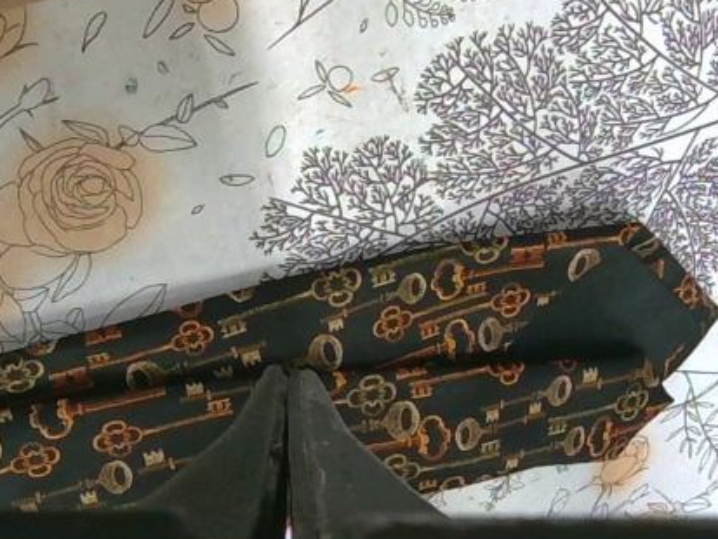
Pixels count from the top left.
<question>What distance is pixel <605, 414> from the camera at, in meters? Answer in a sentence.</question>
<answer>In camera coordinates, pixel <605, 414> has a depth of 0.219 m.</answer>
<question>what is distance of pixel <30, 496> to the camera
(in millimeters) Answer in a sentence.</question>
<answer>Along the camera's viewing axis, pixel <30, 496> is 170 mm out.</answer>
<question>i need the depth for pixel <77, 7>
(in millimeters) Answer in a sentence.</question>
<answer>Pixel <77, 7> is at a depth of 147 mm.</answer>
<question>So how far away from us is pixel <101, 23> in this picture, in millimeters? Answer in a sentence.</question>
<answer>From the viewpoint of this photo, pixel <101, 23> is 150 mm away.</answer>
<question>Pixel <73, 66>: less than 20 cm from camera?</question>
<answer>Yes</answer>
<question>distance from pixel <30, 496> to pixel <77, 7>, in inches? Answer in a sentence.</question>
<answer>distance from pixel <30, 496> to pixel <77, 7> is roughly 4.3 in</answer>
